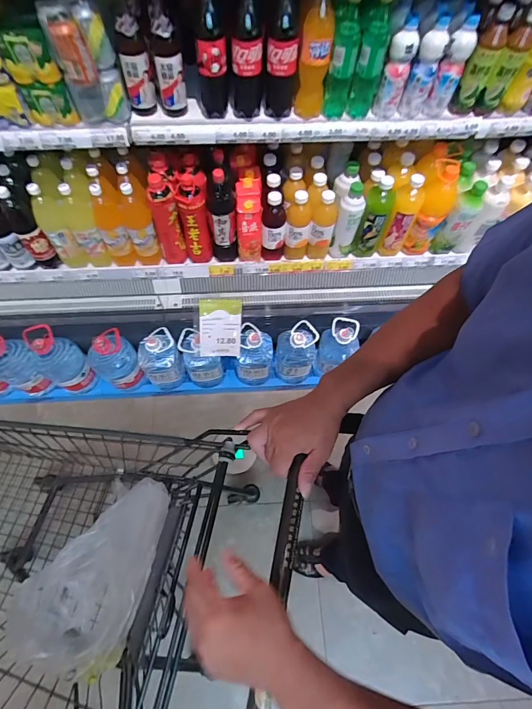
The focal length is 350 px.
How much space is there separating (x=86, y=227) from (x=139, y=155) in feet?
0.905

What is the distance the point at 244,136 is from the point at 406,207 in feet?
1.675

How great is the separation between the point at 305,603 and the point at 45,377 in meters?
1.173

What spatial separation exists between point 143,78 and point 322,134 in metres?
0.457

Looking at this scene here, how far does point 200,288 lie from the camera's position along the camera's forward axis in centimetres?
127.1

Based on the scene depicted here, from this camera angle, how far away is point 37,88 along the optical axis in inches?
33.38

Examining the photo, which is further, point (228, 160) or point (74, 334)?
point (74, 334)

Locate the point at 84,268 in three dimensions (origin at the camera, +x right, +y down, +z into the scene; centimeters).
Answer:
(-61.7, -28.8, 119.8)

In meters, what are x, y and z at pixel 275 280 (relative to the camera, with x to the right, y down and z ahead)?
(0.029, -0.254, 1.251)

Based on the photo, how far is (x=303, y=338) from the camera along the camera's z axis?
4.063 ft

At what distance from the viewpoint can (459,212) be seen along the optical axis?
1.114 metres

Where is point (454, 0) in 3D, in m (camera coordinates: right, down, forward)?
(0.408, -0.768, 0.827)

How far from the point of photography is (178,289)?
49.84 inches

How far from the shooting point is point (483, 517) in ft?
0.772

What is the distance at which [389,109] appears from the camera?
0.929 m

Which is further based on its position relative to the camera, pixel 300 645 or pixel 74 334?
pixel 74 334

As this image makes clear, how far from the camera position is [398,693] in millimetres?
998

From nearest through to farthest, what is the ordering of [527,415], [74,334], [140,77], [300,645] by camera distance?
1. [527,415]
2. [300,645]
3. [140,77]
4. [74,334]

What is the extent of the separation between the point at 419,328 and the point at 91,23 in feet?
3.012

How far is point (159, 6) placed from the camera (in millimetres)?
753

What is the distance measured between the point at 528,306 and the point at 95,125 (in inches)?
41.55

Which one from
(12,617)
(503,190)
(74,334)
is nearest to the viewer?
(12,617)

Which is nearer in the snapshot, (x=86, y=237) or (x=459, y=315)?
(x=459, y=315)
